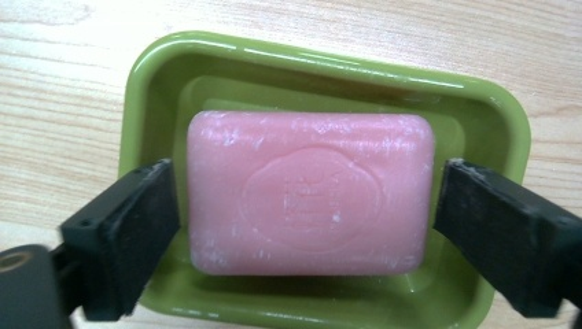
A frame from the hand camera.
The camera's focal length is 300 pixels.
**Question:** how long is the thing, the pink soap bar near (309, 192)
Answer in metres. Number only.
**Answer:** 0.060

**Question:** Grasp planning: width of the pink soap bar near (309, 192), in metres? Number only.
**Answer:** 0.041

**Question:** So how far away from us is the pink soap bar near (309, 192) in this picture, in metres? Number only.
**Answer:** 0.073

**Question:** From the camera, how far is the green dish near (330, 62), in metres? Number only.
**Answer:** 0.087

